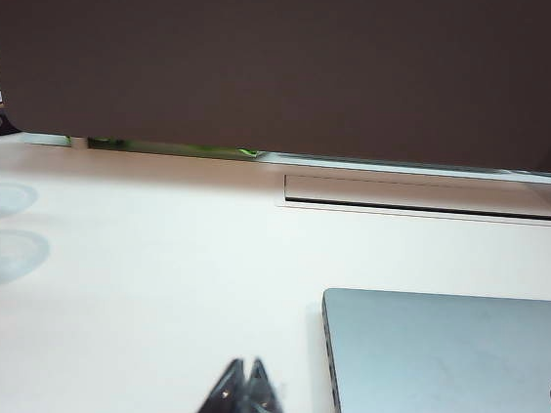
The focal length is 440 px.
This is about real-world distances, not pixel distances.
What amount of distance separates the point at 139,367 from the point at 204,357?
0.148 ft

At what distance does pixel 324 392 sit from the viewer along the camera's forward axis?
0.308 meters

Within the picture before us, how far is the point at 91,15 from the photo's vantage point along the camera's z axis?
599 mm

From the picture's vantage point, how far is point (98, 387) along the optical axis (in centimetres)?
30.0

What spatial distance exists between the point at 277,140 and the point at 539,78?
386 mm

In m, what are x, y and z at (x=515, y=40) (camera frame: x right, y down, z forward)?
(0.328, -0.228, 0.596)

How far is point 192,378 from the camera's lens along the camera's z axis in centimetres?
31.1

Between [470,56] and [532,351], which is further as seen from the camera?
[470,56]

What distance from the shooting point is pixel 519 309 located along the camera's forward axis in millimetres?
371

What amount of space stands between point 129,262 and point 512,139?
0.575 m

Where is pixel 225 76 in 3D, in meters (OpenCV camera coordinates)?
(-0.072, -0.186, 0.633)

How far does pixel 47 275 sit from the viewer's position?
40.2 cm

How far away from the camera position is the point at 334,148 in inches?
26.89

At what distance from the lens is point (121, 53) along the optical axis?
0.622 m

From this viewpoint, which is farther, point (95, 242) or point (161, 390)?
point (95, 242)

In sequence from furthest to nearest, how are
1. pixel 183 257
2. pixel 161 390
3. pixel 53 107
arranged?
1. pixel 53 107
2. pixel 183 257
3. pixel 161 390

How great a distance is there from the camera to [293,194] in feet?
1.959

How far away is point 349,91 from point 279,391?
17.93 inches

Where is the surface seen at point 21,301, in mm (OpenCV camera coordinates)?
(-205, 77, 370)

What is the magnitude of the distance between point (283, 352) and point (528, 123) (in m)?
0.541

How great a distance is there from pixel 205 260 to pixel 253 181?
0.693 feet

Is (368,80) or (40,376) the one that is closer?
(40,376)

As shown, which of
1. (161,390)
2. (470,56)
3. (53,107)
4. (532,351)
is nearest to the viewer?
(161,390)
